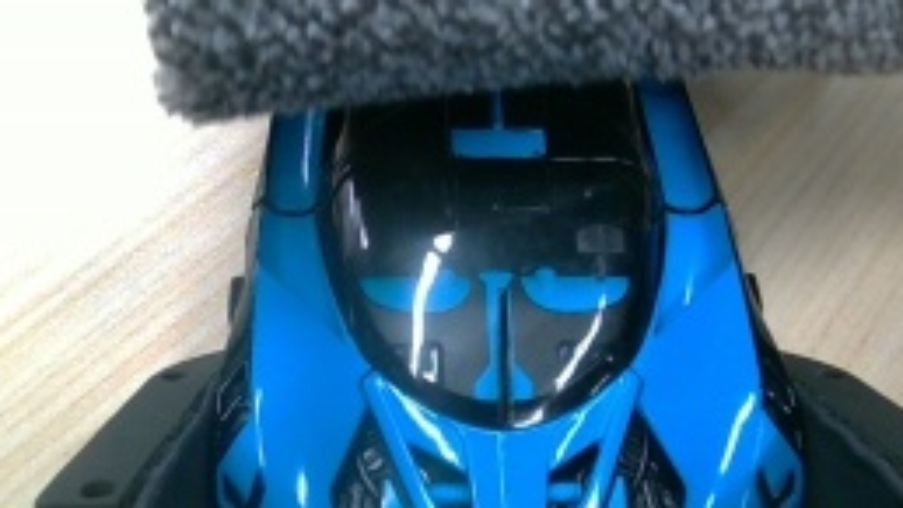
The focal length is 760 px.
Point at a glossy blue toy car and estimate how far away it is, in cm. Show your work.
Position in the image: (509, 436)
Opposite edges: (217, 441), (793, 405)
Size in the image = sqrt((793 - 217)^2 + (441 - 405)^2) = 577 px
Physical size: about 6.0 cm
Distance from the camera = focal length * physical size / size in the image = 760 * 6.0 / 577 = 7.9 cm
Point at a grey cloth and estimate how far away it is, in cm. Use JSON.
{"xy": [302, 19], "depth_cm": 7.7}
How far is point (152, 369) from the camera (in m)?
0.117
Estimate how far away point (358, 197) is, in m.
0.088
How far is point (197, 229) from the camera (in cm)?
13.1
